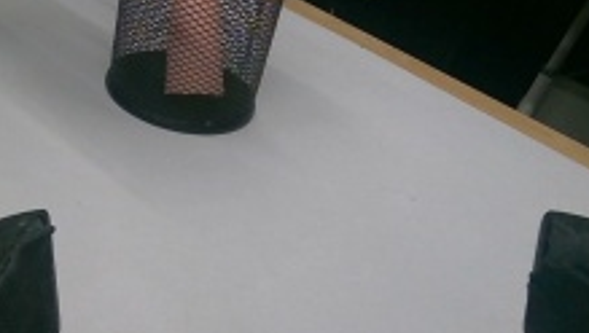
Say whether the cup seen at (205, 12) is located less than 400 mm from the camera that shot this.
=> Yes
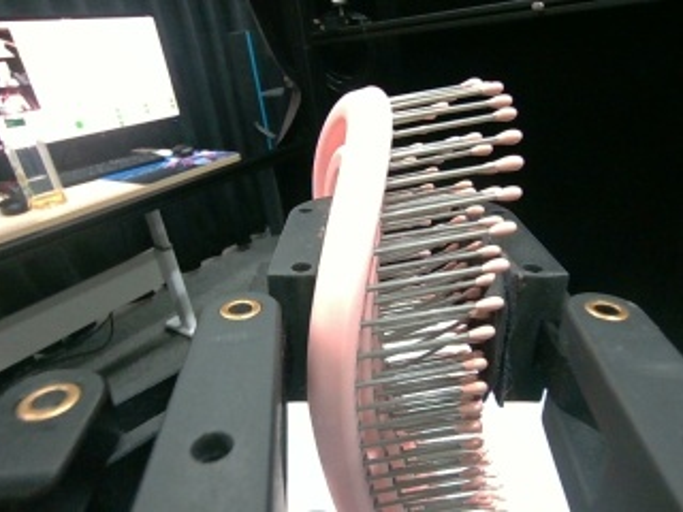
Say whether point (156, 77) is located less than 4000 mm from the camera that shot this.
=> Yes
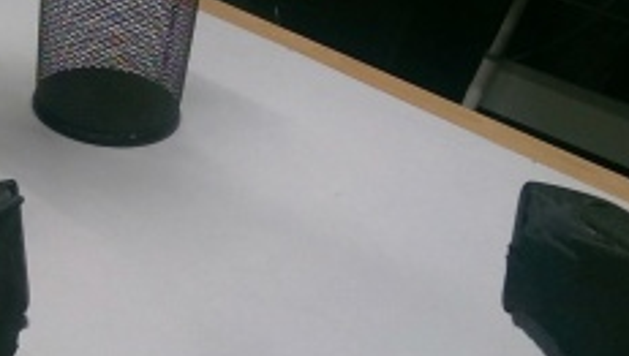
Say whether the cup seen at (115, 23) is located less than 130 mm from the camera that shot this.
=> No
